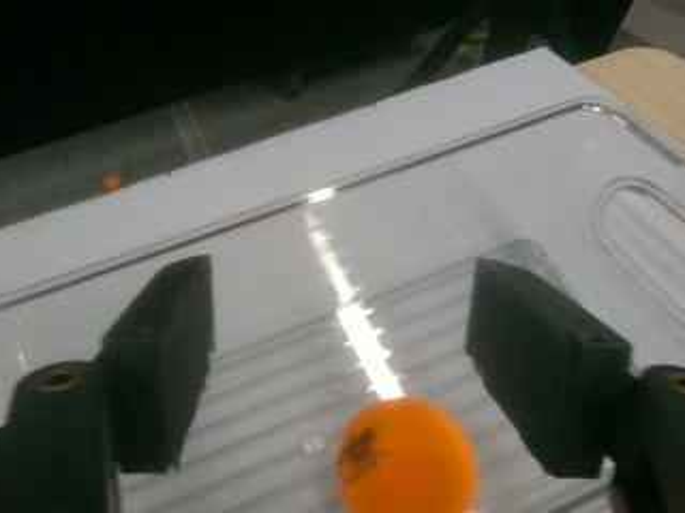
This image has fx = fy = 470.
[request] Give me the range from the camera to the surface at column 666, row 351. Use cm. Digits only.
[reply] 18.9
[request] Does the gap between the lens and the surface at column 148, row 137 exceed 200 centimetres? (Y/N)
[reply] N
[request] Give the depth of the surface at column 474, row 122 relative to the camera. Use cm. Digits only.
[reply] 26.9
[request] In the actual world, the surface at column 474, row 122 is how far from the surface at column 148, row 137? Use cm. Digits only.
[reply] 113.0
[request] how far away is the surface at column 61, row 35 from the camera in this shot
Use cm. Digits only.
[reply] 77.1
[request] How do the surface at column 531, row 165 and the surface at column 320, row 454 compare, which is closer to the camera?
[reply] surface at column 320, row 454
